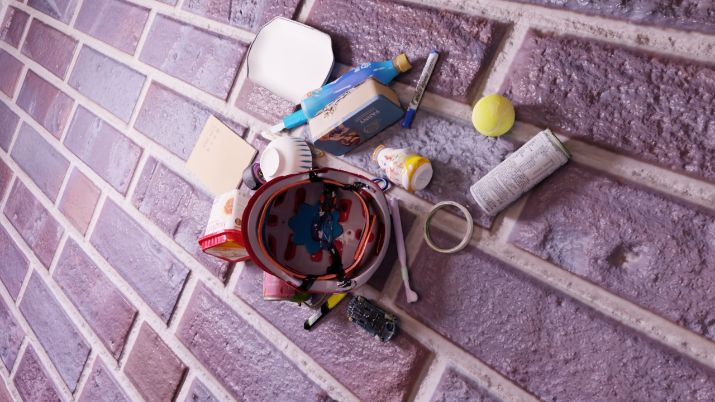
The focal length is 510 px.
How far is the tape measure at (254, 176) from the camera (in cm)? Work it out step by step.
Opposite edges: (248, 166), (257, 189)
Actual size ≈ 5.4 cm
Size in pixels = sqrt((257 - 248)^2 + (189 - 166)^2) = 25 px
Depth = focal length * actual size / size in pixels = 510 * 5.4 / 25 = 110.2 cm
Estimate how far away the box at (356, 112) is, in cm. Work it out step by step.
Opposite edges: (313, 144), (395, 92)
Actual size ≈ 18.0 cm
Size in pixels = sqrt((395 - 313)^2 + (144 - 92)^2) = 97 px
Depth = focal length * actual size / size in pixels = 510 * 18.0 / 97 = 94.6 cm
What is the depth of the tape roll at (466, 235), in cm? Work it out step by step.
Opposite edges: (448, 200), (448, 253)
Actual size ≈ 8.8 cm
Size in pixels = 253 - 200 = 53 px
Depth = focal length * actual size / size in pixels = 510 * 8.8 / 53 = 84.7 cm
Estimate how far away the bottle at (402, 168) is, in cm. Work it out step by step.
Opposite edges: (373, 152), (430, 181)
Actual size ≈ 11.1 cm
Size in pixels = sqrt((430 - 373)^2 + (181 - 152)^2) = 64 px
Depth = focal length * actual size / size in pixels = 510 * 11.1 / 64 = 88.5 cm
